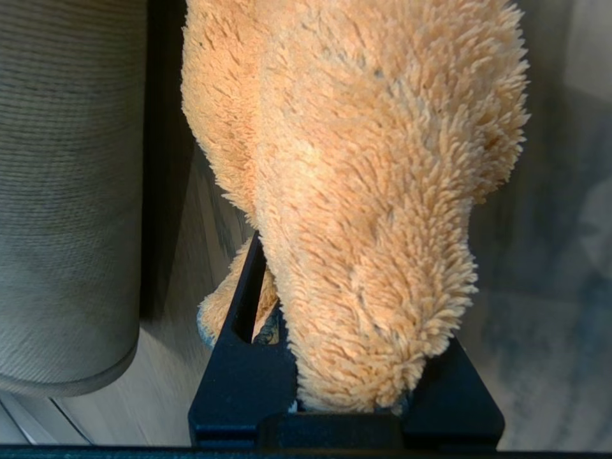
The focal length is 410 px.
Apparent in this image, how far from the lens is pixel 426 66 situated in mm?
63

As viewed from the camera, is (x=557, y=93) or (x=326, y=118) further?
(x=557, y=93)

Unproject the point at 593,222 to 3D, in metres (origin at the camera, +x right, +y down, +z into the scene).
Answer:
(0.089, -0.002, 0.129)

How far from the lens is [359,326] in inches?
2.46

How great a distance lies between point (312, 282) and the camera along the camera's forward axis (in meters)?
0.064

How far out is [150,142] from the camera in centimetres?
24.6

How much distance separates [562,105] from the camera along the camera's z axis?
121 mm

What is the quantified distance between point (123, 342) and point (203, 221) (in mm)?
134

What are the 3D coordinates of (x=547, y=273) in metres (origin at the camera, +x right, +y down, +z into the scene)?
(0.084, 0.015, 0.145)

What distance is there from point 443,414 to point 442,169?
0.040 m

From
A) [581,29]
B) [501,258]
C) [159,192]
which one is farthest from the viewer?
[159,192]

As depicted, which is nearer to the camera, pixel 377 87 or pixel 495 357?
pixel 377 87

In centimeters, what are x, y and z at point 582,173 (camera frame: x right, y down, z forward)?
(8.3, -1.7, 12.5)

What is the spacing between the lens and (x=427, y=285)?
0.064 metres

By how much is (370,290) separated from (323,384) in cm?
1.7

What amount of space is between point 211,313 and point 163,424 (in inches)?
20.18

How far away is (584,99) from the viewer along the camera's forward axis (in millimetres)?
118

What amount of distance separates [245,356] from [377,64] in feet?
0.185

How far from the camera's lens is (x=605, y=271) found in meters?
0.132

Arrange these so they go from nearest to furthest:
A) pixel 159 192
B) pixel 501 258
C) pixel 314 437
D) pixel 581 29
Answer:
1. pixel 314 437
2. pixel 581 29
3. pixel 501 258
4. pixel 159 192

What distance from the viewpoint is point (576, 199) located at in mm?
129

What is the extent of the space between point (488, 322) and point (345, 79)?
5.41 inches

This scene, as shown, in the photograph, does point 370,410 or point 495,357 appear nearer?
point 370,410
